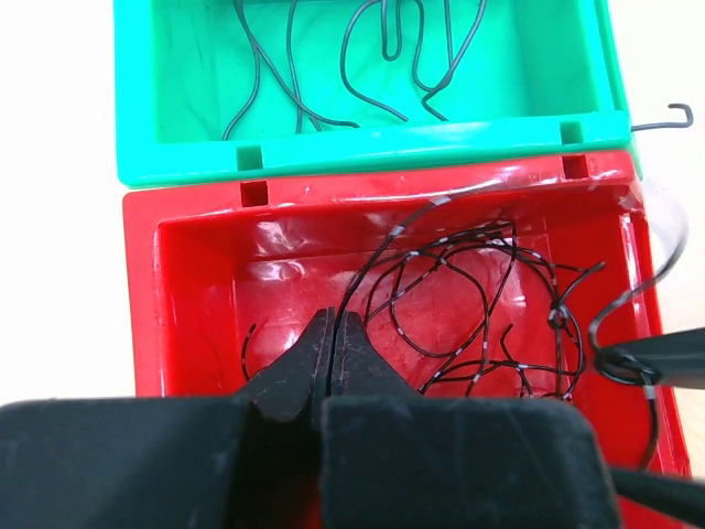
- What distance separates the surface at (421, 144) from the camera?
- About 0.114 m
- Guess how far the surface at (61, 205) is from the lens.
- About 0.187 m
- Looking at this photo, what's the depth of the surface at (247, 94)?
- About 0.194 m
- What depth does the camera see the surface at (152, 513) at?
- About 0.029 m
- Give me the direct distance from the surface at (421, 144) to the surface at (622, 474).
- About 0.085 m
